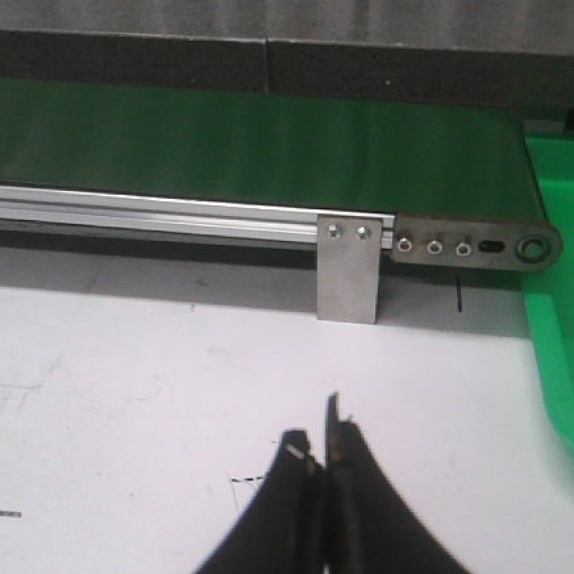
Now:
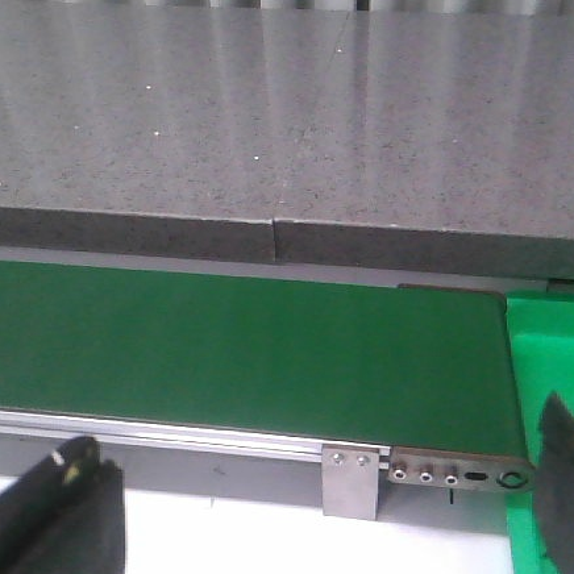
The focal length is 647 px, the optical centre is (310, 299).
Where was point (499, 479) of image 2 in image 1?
[518, 251]
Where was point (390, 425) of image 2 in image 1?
[393, 200]
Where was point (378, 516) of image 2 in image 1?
[379, 319]
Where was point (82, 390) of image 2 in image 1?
[46, 168]
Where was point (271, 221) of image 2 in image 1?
[265, 41]
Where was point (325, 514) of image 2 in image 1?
[320, 317]
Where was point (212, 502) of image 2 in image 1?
[193, 307]
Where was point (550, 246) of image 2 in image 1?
[571, 66]
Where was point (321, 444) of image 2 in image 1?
[316, 214]
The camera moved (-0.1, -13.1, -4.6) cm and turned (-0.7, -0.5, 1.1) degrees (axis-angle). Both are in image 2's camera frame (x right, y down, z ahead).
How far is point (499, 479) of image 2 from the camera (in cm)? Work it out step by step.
Match in image 1: (518, 251)
Lens distortion: small
With the camera's turn undone = (518, 251) rotated by (0.7, 0.5, -1.1) degrees = (523, 239)
Disparity in y = 239 − 479 = -240 px
Pixels from centre = 239 − 299 = -60 px
Depth = (focal length × move down − pixels from centre × move ahead) / disparity = (647 × (-13.1) − (-60) × (-4.6)) / (-240) = (-8475.7 − 276) / (-240) = -8751.7 / (-240) = 36.5 cm
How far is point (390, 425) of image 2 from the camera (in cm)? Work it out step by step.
Match in image 1: (393, 200)
Lens distortion: small
With the camera's turn undone = (393, 200) rotated by (0.7, 0.5, -1.1) degrees = (397, 190)
Disparity in y = 190 − 425 = -235 px
Pixels from centre = 190 − 299 = -109 px
Depth = (focal length × move down − pixels from centre × move ahead) / disparity = (647 × (-13.1) − (-109) × (-4.6)) / (-235) = (-8475.7 − 501.4) / (-235) = -8977.1 / (-235) = 38.2 cm
